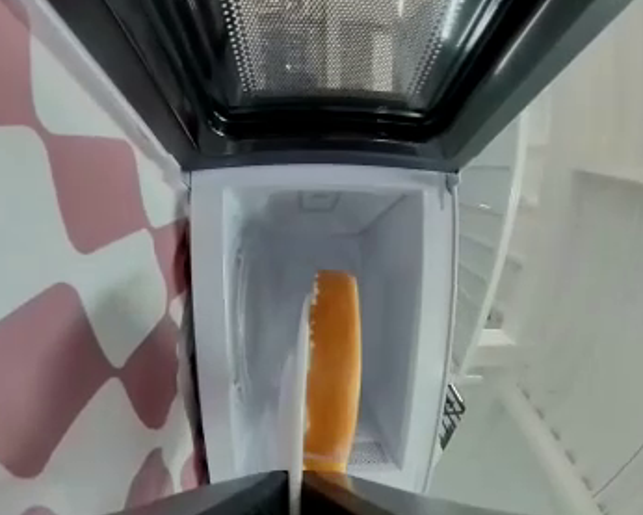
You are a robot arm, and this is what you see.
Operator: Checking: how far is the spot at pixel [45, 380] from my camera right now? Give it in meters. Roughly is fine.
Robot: 0.08 m
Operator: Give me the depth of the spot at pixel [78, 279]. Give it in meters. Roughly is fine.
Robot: 0.12 m
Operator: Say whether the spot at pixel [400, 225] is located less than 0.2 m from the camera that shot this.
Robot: no
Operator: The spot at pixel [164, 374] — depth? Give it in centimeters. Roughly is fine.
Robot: 19 cm
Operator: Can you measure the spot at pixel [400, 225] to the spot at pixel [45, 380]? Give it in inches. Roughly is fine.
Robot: 12 in
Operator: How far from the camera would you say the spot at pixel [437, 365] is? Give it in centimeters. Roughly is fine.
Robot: 24 cm
